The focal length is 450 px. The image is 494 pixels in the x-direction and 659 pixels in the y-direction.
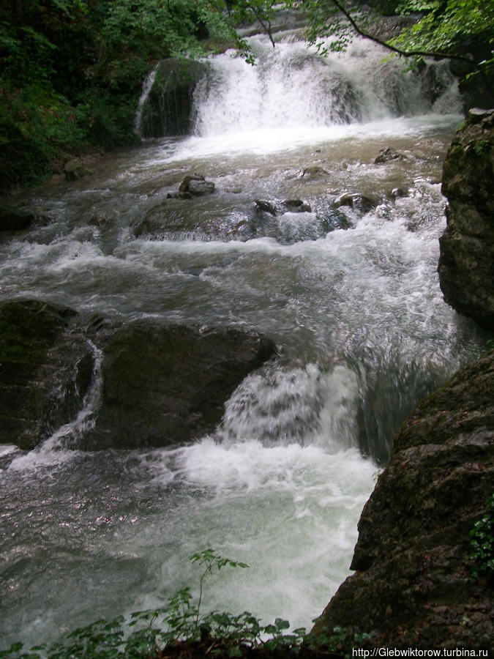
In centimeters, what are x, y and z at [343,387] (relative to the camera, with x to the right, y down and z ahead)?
(103, 62, 484)

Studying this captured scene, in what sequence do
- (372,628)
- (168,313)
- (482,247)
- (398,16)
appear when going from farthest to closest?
(398,16), (168,313), (482,247), (372,628)

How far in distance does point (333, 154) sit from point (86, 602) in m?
10.6

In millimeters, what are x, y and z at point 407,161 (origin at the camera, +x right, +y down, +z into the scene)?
(3424, -3588, 9711)

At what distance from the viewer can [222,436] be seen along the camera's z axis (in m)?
4.73

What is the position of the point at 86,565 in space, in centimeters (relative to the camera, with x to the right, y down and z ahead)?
(-121, 178, 343)

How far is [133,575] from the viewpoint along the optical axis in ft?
10.9

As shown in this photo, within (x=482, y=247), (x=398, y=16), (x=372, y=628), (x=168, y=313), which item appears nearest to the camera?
(x=372, y=628)

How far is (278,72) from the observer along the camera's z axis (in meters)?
15.9

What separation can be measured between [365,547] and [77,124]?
15.6 m

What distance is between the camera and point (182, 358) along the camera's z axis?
5.02 metres

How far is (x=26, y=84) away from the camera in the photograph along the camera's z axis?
559 inches

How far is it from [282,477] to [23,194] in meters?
10.7

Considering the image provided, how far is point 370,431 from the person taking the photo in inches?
179

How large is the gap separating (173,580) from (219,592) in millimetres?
377

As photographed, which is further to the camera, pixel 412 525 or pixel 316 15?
pixel 316 15

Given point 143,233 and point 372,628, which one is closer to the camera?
point 372,628

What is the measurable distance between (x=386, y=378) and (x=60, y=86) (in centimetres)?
1600

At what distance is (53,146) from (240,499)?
1300 centimetres

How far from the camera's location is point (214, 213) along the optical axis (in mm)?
8711

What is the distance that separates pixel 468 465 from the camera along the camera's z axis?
213 cm

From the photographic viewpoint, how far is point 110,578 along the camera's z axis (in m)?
3.32
